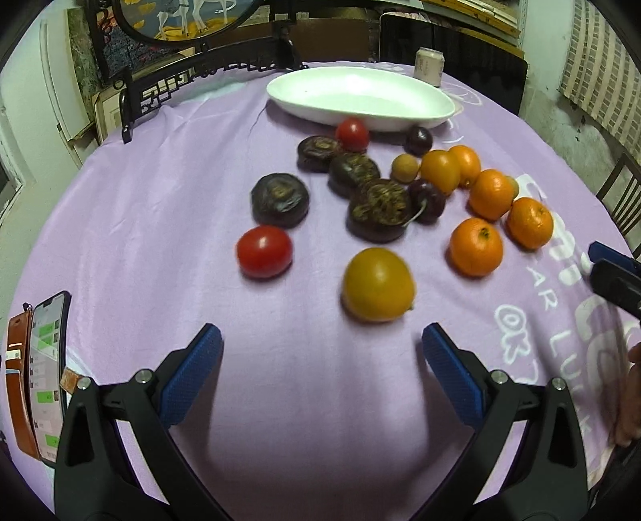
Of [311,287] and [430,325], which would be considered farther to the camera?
[311,287]

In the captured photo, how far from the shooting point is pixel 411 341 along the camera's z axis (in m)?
0.12

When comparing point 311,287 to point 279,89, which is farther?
point 279,89

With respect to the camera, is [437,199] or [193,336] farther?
[437,199]

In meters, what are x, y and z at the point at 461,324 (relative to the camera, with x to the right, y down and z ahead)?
(0.081, 0.040, 0.121)

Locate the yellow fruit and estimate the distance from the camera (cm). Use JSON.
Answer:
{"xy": [379, 285], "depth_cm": 10.6}

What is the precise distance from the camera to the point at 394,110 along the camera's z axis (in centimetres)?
28.1

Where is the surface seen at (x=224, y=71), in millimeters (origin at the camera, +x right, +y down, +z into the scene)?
(-198, -377, 379)

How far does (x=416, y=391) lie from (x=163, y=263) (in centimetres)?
17.4

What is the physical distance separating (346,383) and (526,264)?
0.16 meters

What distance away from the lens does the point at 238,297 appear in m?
0.13

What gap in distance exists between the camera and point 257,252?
0.12 meters

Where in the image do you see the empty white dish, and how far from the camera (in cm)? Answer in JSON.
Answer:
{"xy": [361, 98], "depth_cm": 30.6}

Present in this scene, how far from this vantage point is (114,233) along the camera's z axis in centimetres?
16.6

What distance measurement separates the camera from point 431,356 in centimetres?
9.9

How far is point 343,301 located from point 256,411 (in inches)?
2.93

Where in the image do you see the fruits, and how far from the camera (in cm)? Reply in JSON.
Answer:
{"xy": [377, 200], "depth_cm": 14.4}

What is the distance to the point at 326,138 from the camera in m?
0.20

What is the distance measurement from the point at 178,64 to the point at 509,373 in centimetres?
60.9

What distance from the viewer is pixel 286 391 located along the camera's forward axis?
0.342 feet
